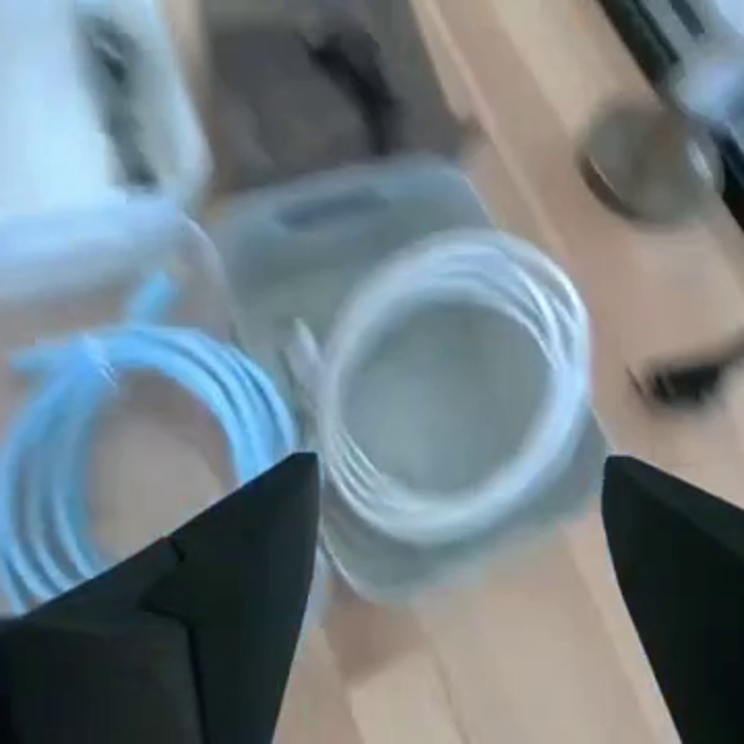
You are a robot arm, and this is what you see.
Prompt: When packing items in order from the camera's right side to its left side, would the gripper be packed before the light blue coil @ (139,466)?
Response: yes

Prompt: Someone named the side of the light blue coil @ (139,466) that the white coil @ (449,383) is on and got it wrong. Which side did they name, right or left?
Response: left

